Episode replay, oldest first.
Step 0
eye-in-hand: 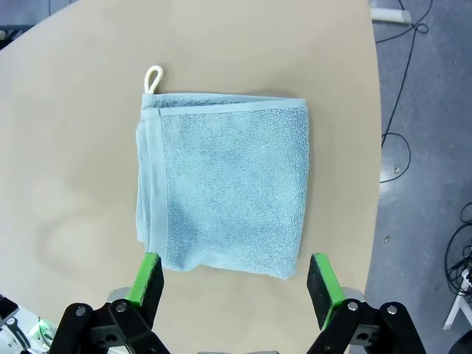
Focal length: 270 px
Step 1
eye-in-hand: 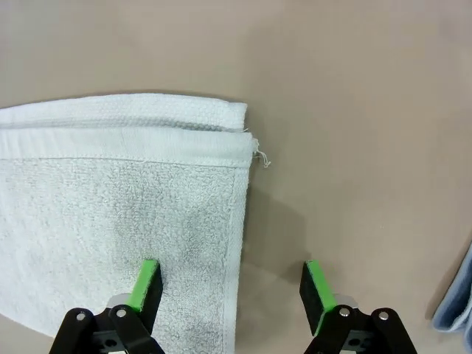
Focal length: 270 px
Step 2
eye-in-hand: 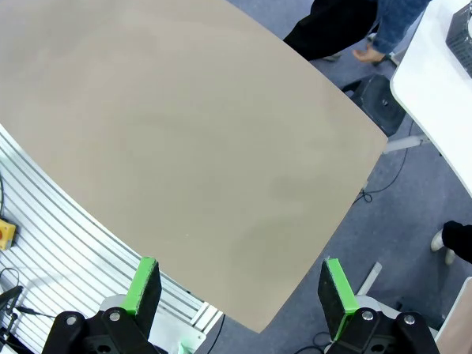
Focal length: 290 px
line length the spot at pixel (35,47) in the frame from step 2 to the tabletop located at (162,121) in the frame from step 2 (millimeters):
409
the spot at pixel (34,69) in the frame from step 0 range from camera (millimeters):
301
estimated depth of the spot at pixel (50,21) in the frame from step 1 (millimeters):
104
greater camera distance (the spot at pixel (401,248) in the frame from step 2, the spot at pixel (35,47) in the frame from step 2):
spot at pixel (401,248) in the frame from step 2
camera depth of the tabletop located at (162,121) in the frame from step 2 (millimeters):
591
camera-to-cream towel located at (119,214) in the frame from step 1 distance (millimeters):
133
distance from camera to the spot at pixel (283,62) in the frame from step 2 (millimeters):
655
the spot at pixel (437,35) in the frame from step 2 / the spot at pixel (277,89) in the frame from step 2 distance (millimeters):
764
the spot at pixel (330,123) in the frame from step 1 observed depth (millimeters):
123
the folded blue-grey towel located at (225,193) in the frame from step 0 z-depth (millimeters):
264
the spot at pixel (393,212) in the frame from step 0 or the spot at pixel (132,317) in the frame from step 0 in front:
spot at pixel (132,317) in the frame from step 0
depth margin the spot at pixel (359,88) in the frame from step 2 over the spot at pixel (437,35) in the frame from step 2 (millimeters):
464
